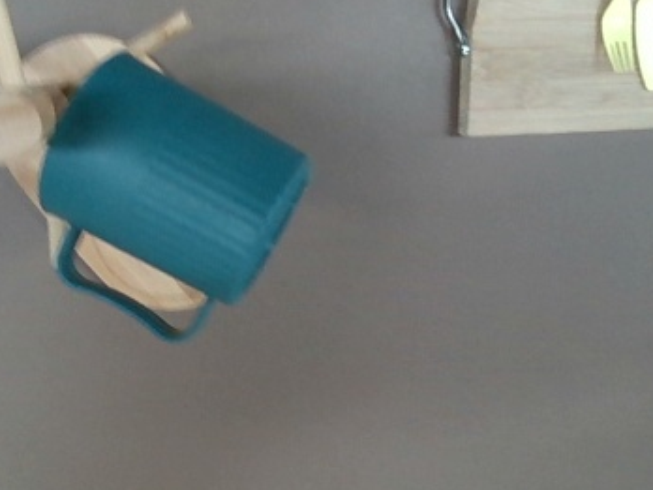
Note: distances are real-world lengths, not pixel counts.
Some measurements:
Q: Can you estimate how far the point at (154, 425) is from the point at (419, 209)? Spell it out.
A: twenty-eight centimetres
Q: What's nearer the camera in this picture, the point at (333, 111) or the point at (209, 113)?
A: the point at (209, 113)
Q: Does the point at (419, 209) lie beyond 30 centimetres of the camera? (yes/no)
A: yes
